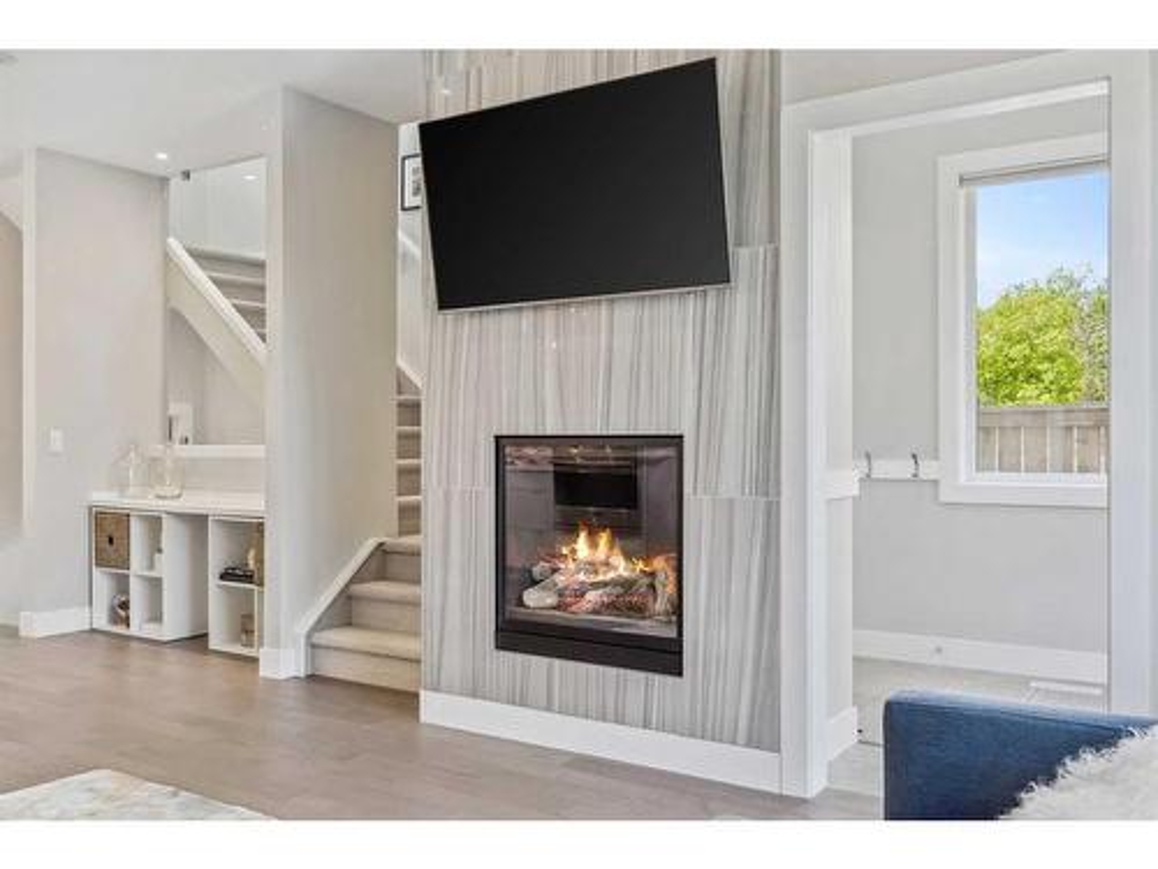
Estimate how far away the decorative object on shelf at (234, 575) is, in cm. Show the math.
Edge pixels: (219, 573), (254, 576)
True size ≈ 16.8 cm
Size in pixels = √((254 − 219)² + (576 − 573)²) = 35 px
Focal length ≈ 1020 px
Depth = focal length × true size / size in pixels = 1020 × 16.8 / 35 = 489.6 cm
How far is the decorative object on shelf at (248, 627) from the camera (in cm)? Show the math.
Edge pixels: (247, 612), (248, 648)
True size ≈ 17.7 cm
Size in pixels = √((248 − 247)² + (648 − 612)²) = 36 px
Depth = focal length × true size / size in pixels = 1020 × 17.7 / 36 = 501.5 cm
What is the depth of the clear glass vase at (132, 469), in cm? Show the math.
Edge pixels: (131, 442), (129, 497)
True size ≈ 30.9 cm
Size in pixels = √((131 − 129)² + (497 − 442)²) = 55 px
Depth = focal length × true size / size in pixels = 1020 × 30.9 / 55 = 573.1 cm
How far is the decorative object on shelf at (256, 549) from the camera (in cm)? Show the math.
Edge pixels: (257, 520), (256, 585)
True size ≈ 30.5 cm
Size in pixels = √((257 − 256)² + (585 − 520)²) = 65 px
Depth = focal length × true size / size in pixels = 1020 × 30.5 / 65 = 478.6 cm
